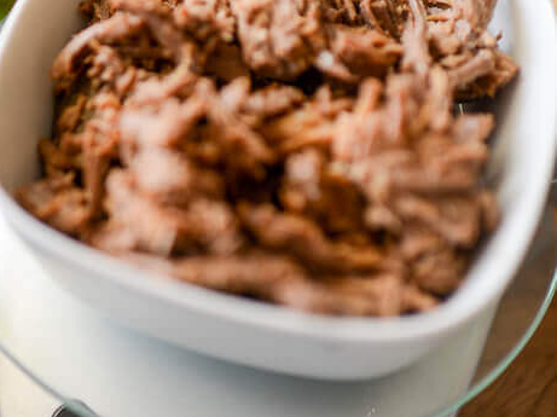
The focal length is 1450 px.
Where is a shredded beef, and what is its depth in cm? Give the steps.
Location: (276, 121)
Edges: (54, 81), (486, 161)
Size in the image = sqrt((486 - 54)**2 + (161 - 81)**2) = 439 px
Actual size ~ 10.8 cm
Depth = focal length * actual size / size in the image = 1450 * 10.8 / 439 = 35.7 cm
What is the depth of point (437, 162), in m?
0.34
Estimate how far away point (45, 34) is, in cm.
38.6
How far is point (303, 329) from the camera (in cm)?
32.6
